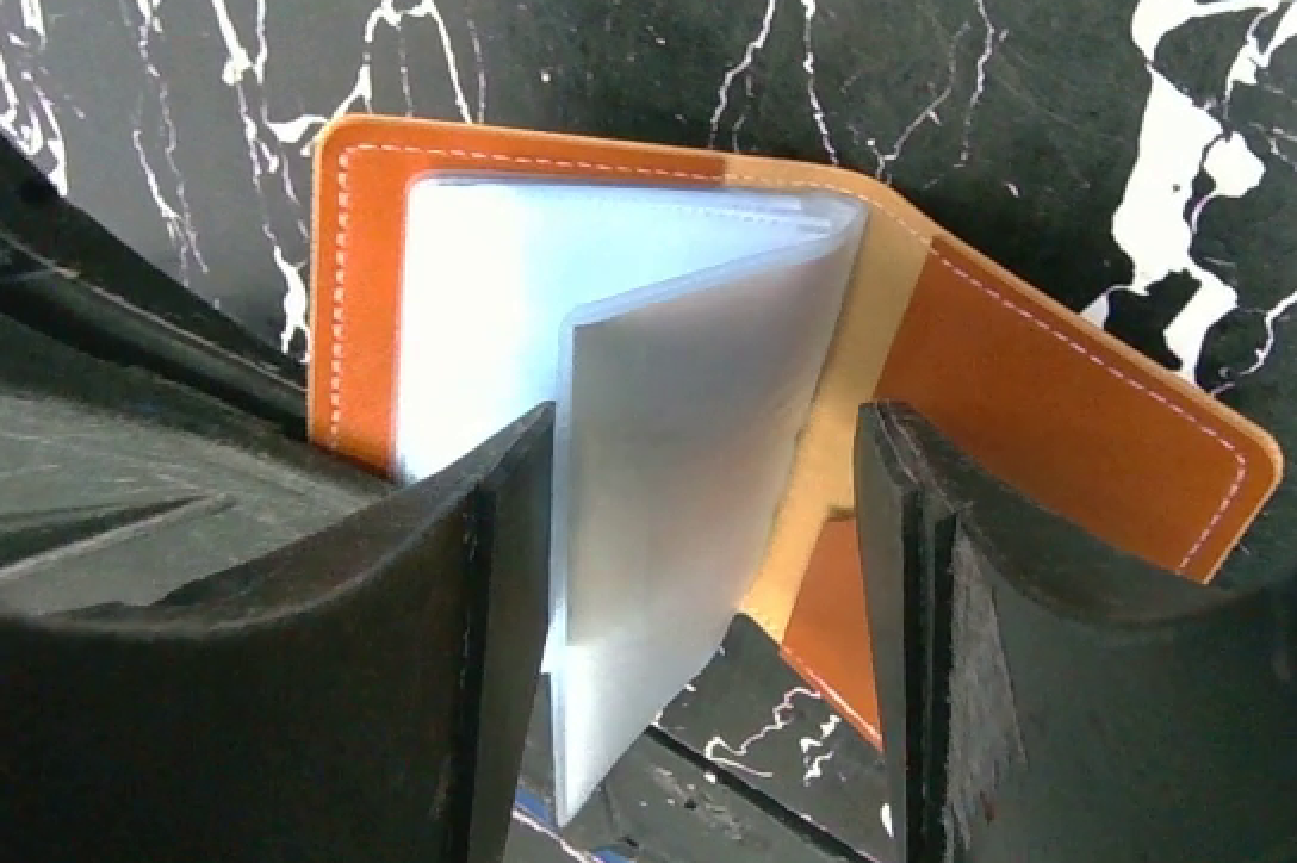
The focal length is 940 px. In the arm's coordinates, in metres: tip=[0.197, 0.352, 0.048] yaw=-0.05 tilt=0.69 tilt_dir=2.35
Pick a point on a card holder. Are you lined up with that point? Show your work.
Card holder: pixel (1114, 444)
Spot straight below the gripper: (713, 417)
Gap right in the picture: about 0.058 m
Gap up in the picture: about 0.003 m
Picture right, in the arm's axes = (cos(yaw), sin(yaw)) = (cos(-0.05), sin(-0.05)) = (0.999, -0.050)
Picture up, in the arm's axes = (-sin(yaw), cos(yaw)) = (0.050, 0.999)
Move = gap right * picture right + gap up * picture up = 0.058 * (0.999, -0.050) + 0.003 * (0.050, 0.999) = (0.058, 0.000) m
Goal = tip + move = (0.197, 0.352) + (0.058, 0.000) = (0.255, 0.352) m
Length of the move = sqrt(0.058^2 + 0.000^2) = 0.058 m
Lined up (within 0.02 m)? 0.058 >= 0.02, so no
